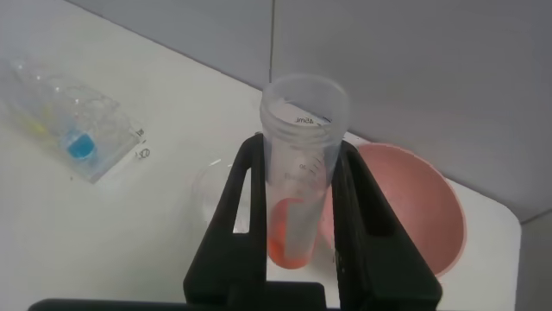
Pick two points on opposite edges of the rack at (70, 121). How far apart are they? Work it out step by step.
Actual size ≈ 10.6 cm
Opposite edges: (39, 141), (82, 83)
Size in pixels = √((82 − 39)² + (141 − 83)²) = 72 px
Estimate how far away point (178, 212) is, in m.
0.337
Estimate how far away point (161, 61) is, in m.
0.492
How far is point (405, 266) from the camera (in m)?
0.070
